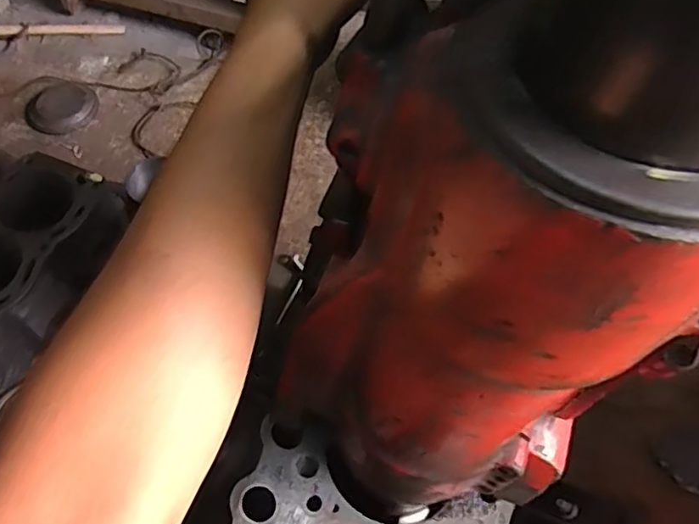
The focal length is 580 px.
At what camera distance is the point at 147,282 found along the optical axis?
227mm

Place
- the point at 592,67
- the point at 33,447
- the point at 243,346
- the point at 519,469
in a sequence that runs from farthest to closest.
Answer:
the point at 519,469 → the point at 243,346 → the point at 33,447 → the point at 592,67

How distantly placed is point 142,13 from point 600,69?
1221mm

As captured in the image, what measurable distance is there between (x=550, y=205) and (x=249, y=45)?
6.37 inches

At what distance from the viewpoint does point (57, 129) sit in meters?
0.973

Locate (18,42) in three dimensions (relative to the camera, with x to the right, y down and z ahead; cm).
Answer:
(-67.5, -45.1, 108.1)

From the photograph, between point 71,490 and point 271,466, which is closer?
point 71,490

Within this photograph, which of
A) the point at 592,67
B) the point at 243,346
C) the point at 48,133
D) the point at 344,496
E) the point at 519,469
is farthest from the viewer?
the point at 48,133

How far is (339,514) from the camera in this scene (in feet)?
1.424

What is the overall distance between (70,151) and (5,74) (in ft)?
0.861

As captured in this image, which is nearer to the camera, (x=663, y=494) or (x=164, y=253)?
(x=164, y=253)

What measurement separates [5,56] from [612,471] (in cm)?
124.5

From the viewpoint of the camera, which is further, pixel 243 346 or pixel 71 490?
pixel 243 346

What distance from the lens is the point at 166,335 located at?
0.746 ft

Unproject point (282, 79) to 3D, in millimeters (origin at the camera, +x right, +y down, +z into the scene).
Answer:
(-30, -79, 253)

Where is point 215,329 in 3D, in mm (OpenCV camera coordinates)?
(-57, 28, 238)

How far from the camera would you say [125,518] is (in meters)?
0.215

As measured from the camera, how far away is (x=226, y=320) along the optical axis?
0.791 feet

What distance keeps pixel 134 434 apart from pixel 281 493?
238 millimetres

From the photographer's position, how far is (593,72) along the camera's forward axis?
0.147m

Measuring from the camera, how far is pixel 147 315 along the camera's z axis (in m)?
0.225

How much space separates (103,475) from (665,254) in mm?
198

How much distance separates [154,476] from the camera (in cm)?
22.3
